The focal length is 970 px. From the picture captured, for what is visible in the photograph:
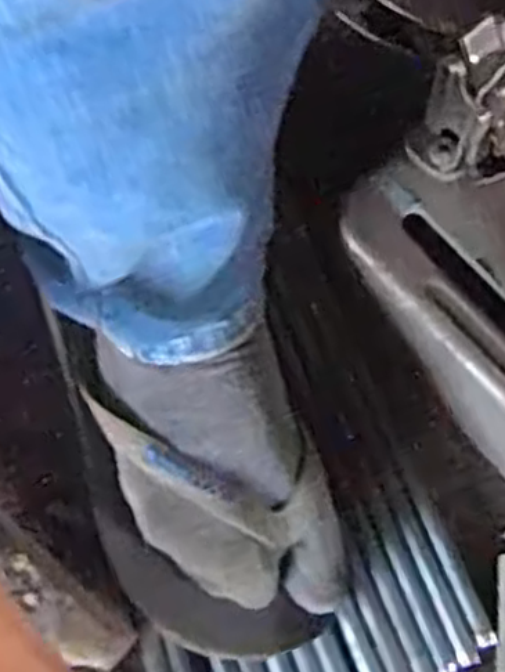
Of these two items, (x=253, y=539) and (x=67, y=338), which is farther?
(x=67, y=338)

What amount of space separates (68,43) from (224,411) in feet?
1.016

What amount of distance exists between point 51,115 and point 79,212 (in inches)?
2.22

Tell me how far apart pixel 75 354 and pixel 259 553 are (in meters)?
0.143

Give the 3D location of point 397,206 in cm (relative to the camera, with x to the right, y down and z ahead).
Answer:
(7.5, -6.6, 49.5)

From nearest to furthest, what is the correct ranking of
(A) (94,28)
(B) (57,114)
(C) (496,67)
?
1. (A) (94,28)
2. (B) (57,114)
3. (C) (496,67)

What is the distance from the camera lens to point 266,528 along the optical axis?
1.503 feet

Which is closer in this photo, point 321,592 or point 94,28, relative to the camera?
point 94,28

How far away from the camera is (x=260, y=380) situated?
472 millimetres

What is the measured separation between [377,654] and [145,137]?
357mm

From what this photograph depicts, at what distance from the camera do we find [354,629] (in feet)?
1.607

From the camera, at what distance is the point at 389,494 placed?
509 mm

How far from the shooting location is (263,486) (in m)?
0.461

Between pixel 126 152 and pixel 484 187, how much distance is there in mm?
320

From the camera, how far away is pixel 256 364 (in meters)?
0.473

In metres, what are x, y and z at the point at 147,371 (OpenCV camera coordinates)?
(-0.051, 0.017, 0.473)

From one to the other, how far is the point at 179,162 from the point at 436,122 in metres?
0.295

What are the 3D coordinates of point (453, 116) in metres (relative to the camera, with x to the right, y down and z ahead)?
(0.102, -0.111, 0.489)

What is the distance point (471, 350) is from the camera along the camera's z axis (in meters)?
0.470

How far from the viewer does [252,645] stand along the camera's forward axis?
483mm

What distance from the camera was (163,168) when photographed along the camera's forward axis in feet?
0.747

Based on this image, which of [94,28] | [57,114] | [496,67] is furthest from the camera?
[496,67]
